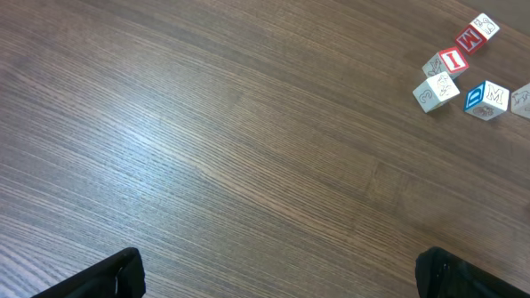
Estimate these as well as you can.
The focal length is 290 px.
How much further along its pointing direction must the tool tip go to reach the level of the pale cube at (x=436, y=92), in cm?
24.6 cm
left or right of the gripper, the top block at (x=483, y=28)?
right
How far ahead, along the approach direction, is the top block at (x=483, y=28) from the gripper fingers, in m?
0.321 m
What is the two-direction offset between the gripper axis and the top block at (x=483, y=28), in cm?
right by 24.7 cm and up by 6.4 cm
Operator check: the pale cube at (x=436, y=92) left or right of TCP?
right
